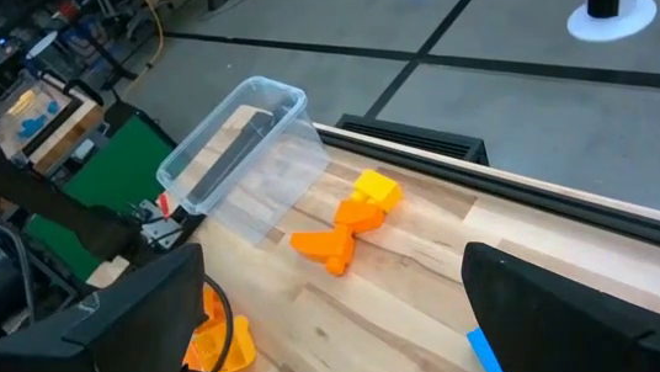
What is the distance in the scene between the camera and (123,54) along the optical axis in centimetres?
436.2

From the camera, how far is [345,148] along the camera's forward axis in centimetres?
72.7

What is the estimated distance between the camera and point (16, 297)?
0.302 meters

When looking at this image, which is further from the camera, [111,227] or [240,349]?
[111,227]

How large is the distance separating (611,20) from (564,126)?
56.6 centimetres

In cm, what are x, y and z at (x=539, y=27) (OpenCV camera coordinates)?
(97.4, -73.6, 193.6)

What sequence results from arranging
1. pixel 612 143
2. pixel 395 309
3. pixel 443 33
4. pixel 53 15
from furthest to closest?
pixel 53 15 → pixel 443 33 → pixel 612 143 → pixel 395 309

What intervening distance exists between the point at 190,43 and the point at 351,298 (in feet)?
13.040

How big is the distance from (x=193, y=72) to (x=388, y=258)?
333.0 cm

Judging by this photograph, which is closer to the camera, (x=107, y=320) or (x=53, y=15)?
(x=107, y=320)

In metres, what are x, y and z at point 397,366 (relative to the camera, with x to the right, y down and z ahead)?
(0.078, 0.211, 0.468)

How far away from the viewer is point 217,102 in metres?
2.903

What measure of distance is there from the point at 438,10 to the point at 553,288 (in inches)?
102.02

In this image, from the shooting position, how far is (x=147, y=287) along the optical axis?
0.245 feet

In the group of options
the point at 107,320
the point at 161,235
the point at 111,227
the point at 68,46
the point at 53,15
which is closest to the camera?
the point at 107,320

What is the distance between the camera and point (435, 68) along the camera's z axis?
209.2cm

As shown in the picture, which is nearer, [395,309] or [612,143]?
[395,309]

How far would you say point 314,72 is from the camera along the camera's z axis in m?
2.574

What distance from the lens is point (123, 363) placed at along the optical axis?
64mm

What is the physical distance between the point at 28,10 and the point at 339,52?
2886 mm

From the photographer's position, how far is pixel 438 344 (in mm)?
464

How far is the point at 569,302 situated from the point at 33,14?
4589 millimetres

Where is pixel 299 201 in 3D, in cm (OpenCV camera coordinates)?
(-5.4, 2.7, 69.8)
